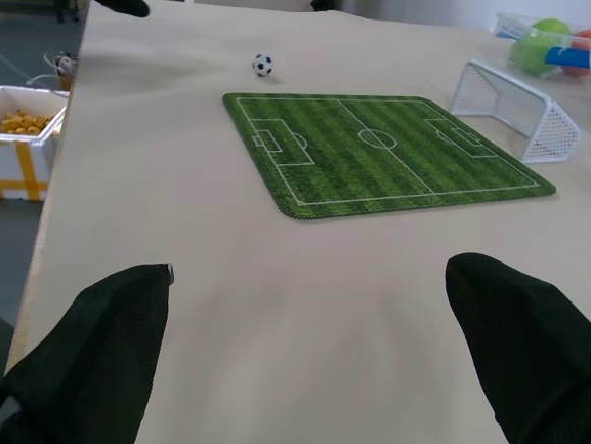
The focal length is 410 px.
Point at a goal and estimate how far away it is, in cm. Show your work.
Position in the image: (515, 111)
Opposite edges: (460, 77), (571, 153)
Apparent size = √((571 − 460)² + (153 − 77)²) = 135 px
Physical size ≈ 12.8 cm
Distance = focal length × physical size ÷ apparent size = 410 × 12.8 ÷ 135 = 38.9 cm
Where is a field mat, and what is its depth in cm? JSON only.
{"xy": [384, 150], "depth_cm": 33.0}
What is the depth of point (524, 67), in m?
0.62
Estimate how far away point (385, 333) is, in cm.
18.0
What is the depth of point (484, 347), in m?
0.09
